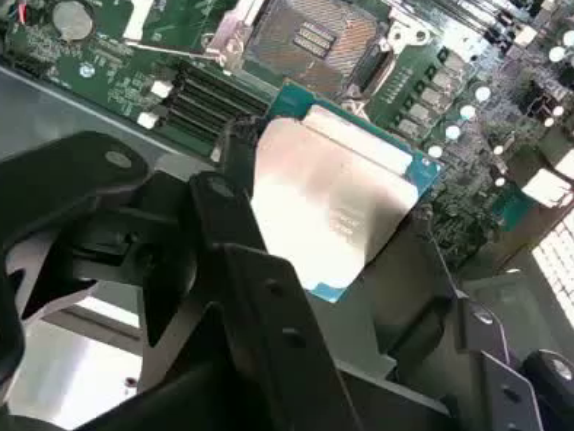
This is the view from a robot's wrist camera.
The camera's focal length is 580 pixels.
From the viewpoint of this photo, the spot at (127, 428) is 6 centimeters away.
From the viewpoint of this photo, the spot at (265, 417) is 7 centimeters away.
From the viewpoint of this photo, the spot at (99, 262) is 10 centimeters away.
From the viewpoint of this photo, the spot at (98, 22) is 30 centimeters away.
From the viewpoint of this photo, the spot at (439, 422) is 9 centimeters away.
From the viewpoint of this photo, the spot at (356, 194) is 15 centimeters away.
